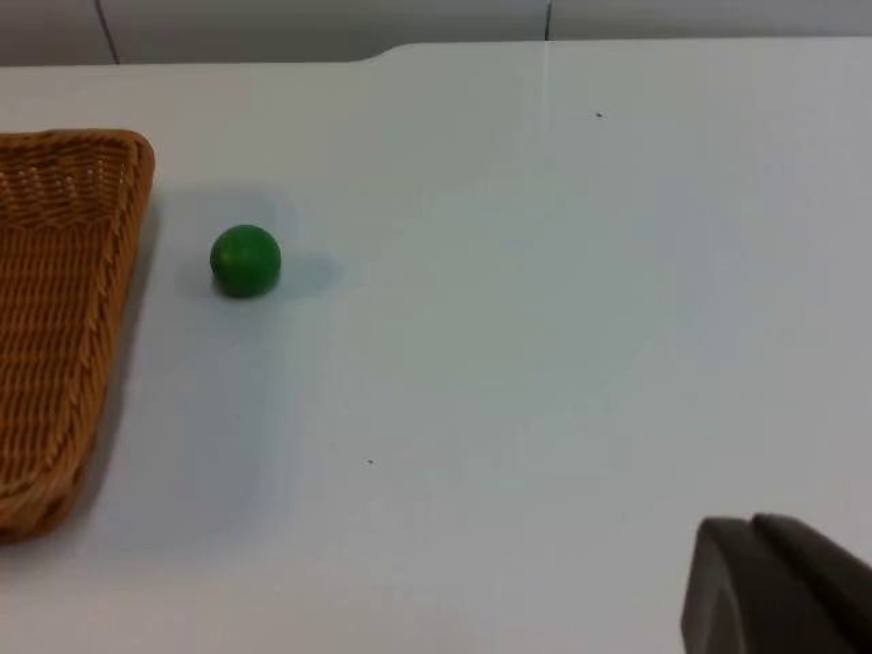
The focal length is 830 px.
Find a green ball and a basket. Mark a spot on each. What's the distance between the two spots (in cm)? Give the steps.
Green ball: pixel (247, 255), depth ≈ 51.9 cm
Basket: pixel (74, 184), depth ≈ 58.0 cm
Difference in the image plane ≈ 14.4 cm
Depth difference = 58.0 - 51.9 = 6.1 cm
Distance = √(difference in the image plane² + depth difference²) = √(14.4² + 6.1²) = 15.6 cm
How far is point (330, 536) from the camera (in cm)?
42.9
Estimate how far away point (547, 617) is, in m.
0.398
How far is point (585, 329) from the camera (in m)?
0.522
